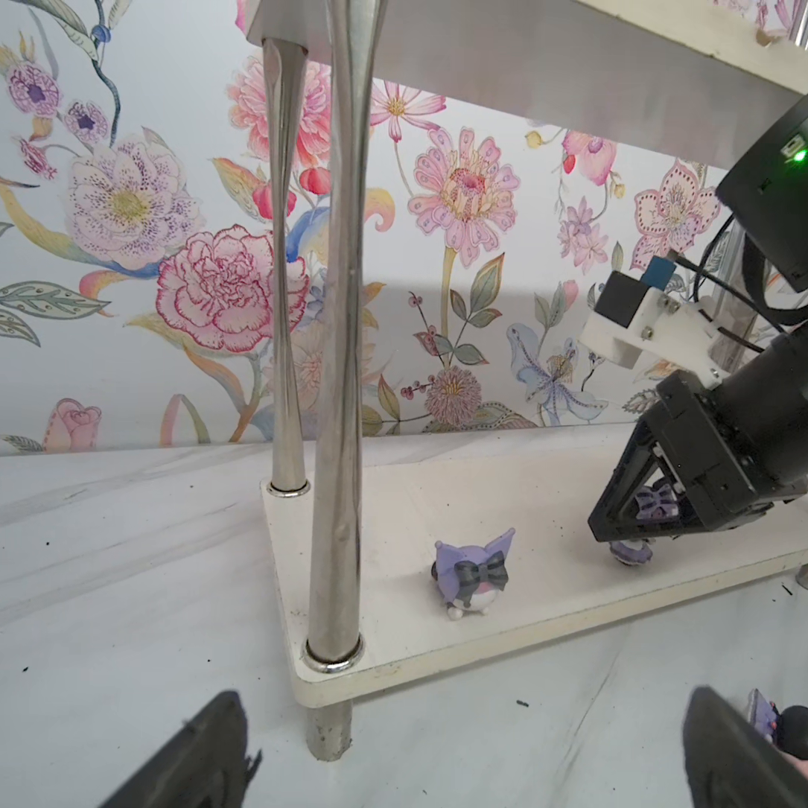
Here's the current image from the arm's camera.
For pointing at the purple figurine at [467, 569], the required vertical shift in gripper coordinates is down.
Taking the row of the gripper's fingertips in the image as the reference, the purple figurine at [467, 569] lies above it.
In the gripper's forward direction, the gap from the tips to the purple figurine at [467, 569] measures 14.6 cm.
